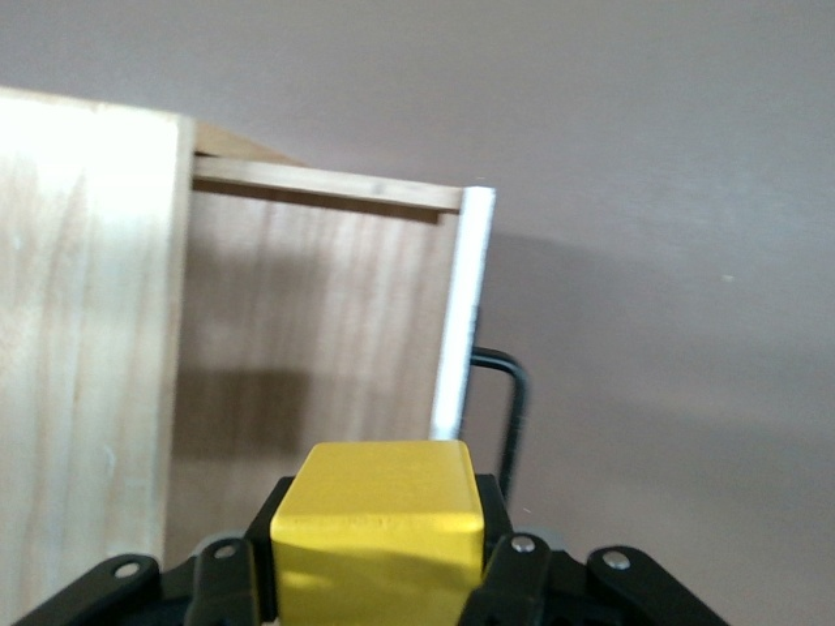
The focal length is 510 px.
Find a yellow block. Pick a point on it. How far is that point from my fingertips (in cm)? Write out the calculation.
Where the fingertips would meet: at (387, 498), depth ≈ 16.4 cm
Yellow block: at (379, 528), depth ≈ 11.4 cm
Ahead = object depth - fingertip depth = 11.4 - 16.4 = -5.0 cm
Right of the fingertips ≈ 0.1 cm
Down from the fingertips ≈ -1.1 cm
Straight-line distance = √(ahead² + right² + down²) = √((-5.0)² + 0.1² + (-1.1)²) = 5.1 cm
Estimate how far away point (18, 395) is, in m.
0.203
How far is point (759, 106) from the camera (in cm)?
35.0
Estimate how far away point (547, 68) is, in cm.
35.8
